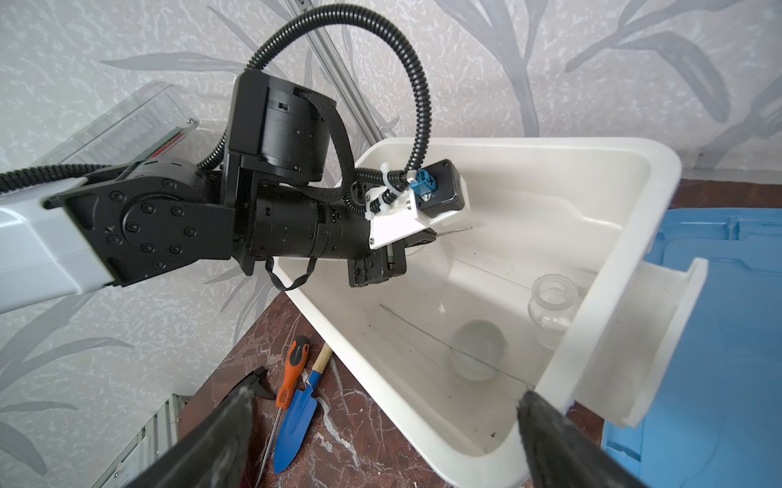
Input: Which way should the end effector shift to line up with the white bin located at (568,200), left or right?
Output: right
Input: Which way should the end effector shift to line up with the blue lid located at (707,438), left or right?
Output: right
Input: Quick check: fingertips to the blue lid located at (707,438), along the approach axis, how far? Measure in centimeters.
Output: 5.8
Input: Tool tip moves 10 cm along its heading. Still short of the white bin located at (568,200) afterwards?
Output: yes
